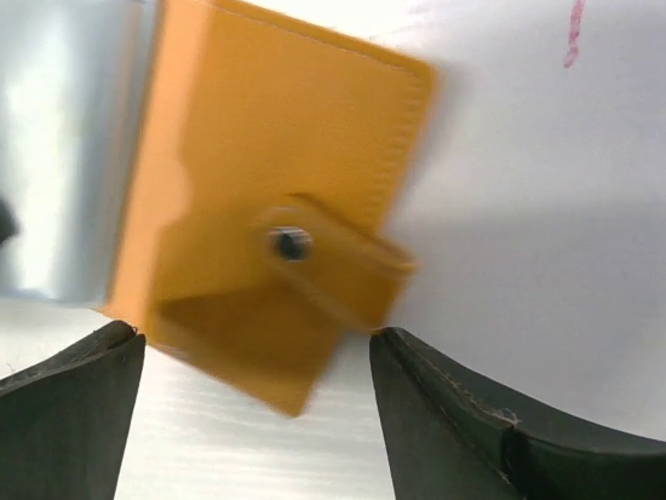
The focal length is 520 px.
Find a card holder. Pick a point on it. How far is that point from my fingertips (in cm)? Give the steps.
Where the fingertips would meet: at (254, 334), depth ≈ 14.9 cm
Card holder: at (258, 269), depth ≈ 15.9 cm
Ahead = object depth − fingertip depth = 15.9 − 14.9 = 1.0 cm
Right of the fingertips ≈ 0.1 cm
Down from the fingertips ≈ -1.9 cm
Straight-line distance = √(ahead² + right² + down²) = √(1.0² + 0.1² + (-1.9)²) = 2.1 cm
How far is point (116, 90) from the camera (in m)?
0.153
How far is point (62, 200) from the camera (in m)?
0.170
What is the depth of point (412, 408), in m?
0.111
